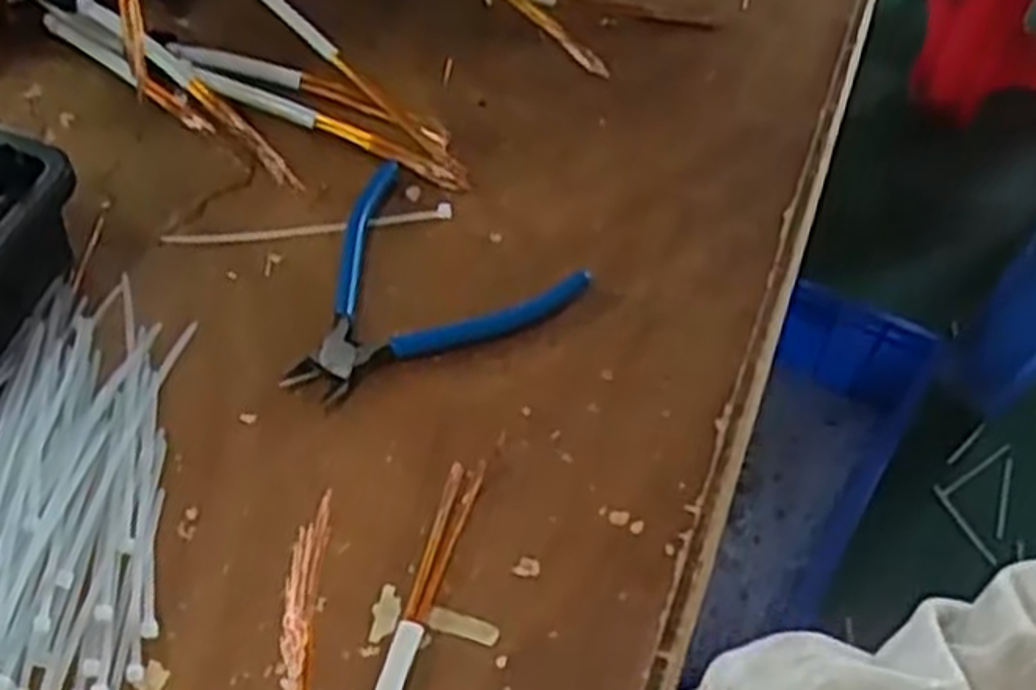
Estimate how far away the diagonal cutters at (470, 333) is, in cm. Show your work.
Edges: (400, 174), (281, 386)
True size ~ 11.5 cm
Size in pixels = sqrt((400 - 281)**2 + (386 - 174)**2) = 243 px
Focal length ~ 1130 px
Depth = focal length * true size / size in pixels = 1130 * 11.5 / 243 = 53.5 cm
